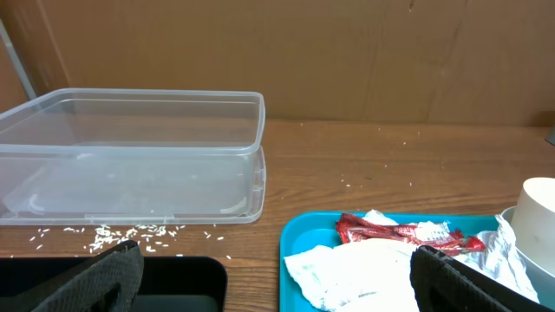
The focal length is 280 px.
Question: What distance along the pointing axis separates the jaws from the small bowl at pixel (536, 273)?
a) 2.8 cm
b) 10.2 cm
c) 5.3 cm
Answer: b

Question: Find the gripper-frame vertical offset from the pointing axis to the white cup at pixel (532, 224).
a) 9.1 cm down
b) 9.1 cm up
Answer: a

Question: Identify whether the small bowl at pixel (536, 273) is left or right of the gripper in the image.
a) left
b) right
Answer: b

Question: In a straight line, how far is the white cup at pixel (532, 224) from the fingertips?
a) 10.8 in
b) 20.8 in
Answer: a

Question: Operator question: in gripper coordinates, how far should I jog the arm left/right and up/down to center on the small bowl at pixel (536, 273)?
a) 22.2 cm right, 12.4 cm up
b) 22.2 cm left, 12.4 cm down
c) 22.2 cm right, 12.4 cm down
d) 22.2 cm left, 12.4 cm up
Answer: c

